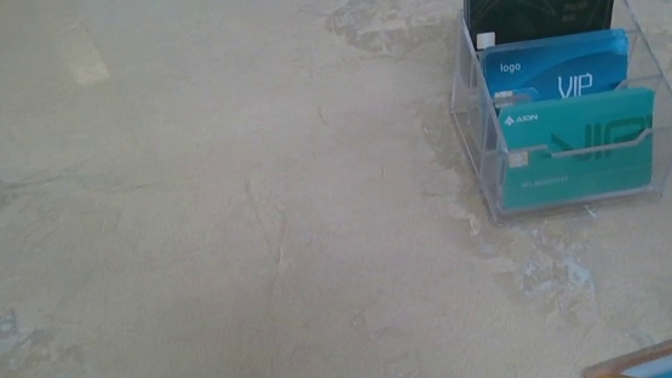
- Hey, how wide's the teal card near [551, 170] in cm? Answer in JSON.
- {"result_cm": 5.8}
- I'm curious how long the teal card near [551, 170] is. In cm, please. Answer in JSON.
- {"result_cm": 8.3}
